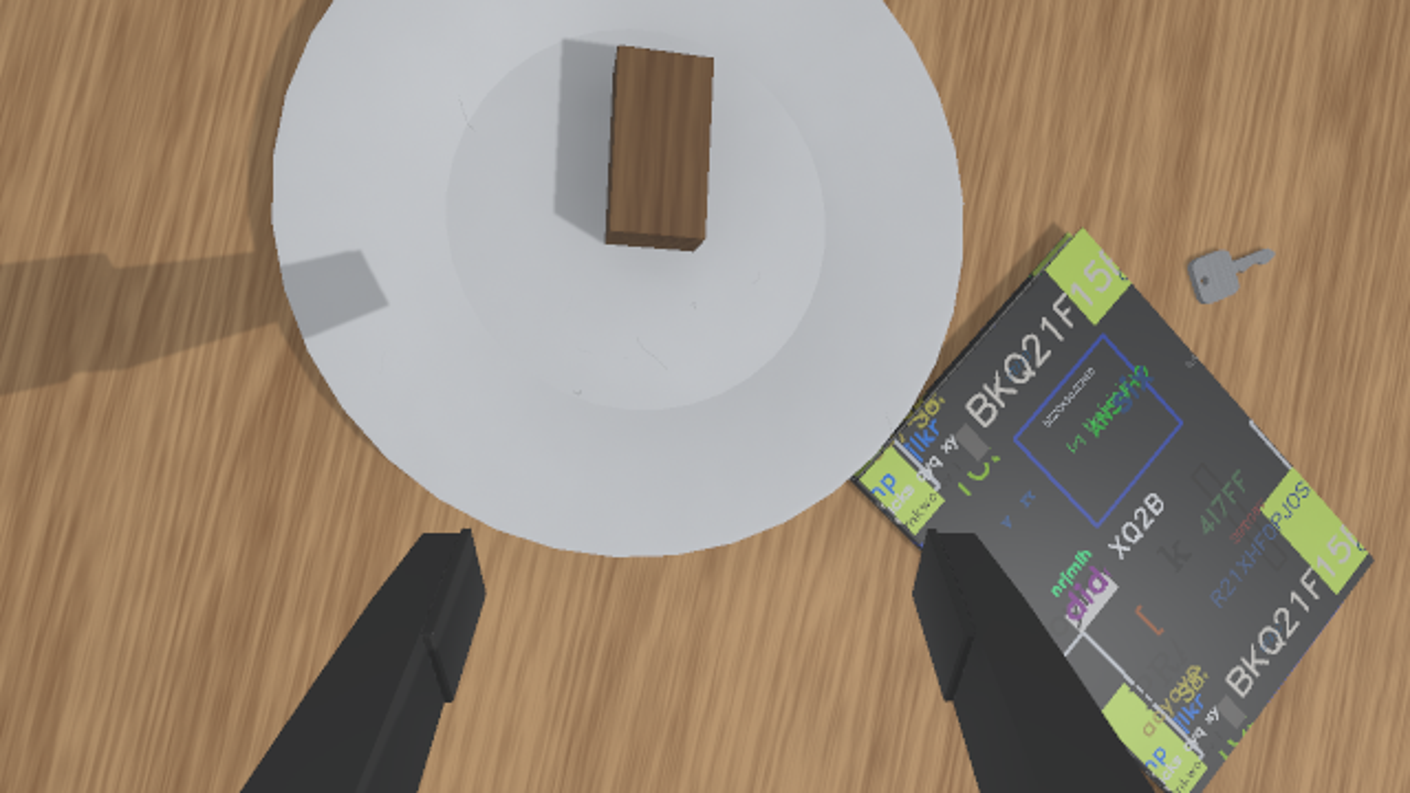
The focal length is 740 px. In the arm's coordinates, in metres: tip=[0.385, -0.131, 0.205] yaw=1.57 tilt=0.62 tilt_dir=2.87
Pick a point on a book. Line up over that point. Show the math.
Book: pixel (1124, 509)
Spot straight below the gripper: (623, 471)
Offset right in the image ≈ 0.209 m
Offset up in the image ≈ -0.021 m
Image right, in the arm's axes = (cos(yaw), sin(yaw)) = (cos(1.57), sin(1.57)) = (0.001, 1.000)
Image up, in the arm's axes = (-sin(yaw), cos(yaw)) = (-1.000, 0.001)
Move = offset right * image right + offset up * image up = 0.209 * (0.001, 1.000) + (-0.021) * (-1.000, 0.001) = (0.021, 0.209) m
Goal = tip + move = (0.385, -0.131) + (0.021, 0.209) = (0.406, 0.078) m
Distance to move = sqrt(0.021^2 + 0.209^2) = 0.210 m
Lined up before the move (within 0.02 m)? 0.210 >= 0.02, so no
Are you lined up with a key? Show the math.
Key: pixel (1221, 274)
Spot straight below the gripper: (623, 471)
Offset right in the image ≈ 0.263 m
Offset up in the image ≈ 0.080 m
Image right, in the arm's axes = (cos(yaw), sin(yaw)) = (cos(1.57), sin(1.57)) = (0.001, 1.000)
Image up, in the arm's axes = (-sin(yaw), cos(yaw)) = (-1.000, 0.001)
Move = offset right * image right + offset up * image up = 0.263 * (0.001, 1.000) + 0.080 * (-1.000, 0.001) = (-0.080, 0.263) m
Goal = tip + move = (0.385, -0.131) + (-0.080, 0.263) = (0.305, 0.132) m
Distance to move = sqrt((-0.080)^2 + 0.263^2) = 0.275 m
Lined up (within 0.02 m)? 0.275 >= 0.02, so no
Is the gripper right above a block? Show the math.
Block: pixel (659, 148)
Spot straight below the gripper: (623, 471)
Offset right in the image ≈ 0.011 m
Offset up in the image ≈ 0.112 m
Image right, in the arm's axes = (cos(yaw), sin(yaw)) = (cos(1.57), sin(1.57)) = (0.001, 1.000)
Image up, in the arm's axes = (-sin(yaw), cos(yaw)) = (-1.000, 0.001)
Move = offset right * image right + offset up * image up = 0.011 * (0.001, 1.000) + 0.112 * (-1.000, 0.001) = (-0.112, 0.011) m
Goal = tip + move = (0.385, -0.131) + (-0.112, 0.011) = (0.273, -0.120) m
Distance to move = sqrt((-0.112)^2 + 0.011^2) = 0.113 m
Lined up (within 0.02 m)? 0.113 >= 0.02, so no
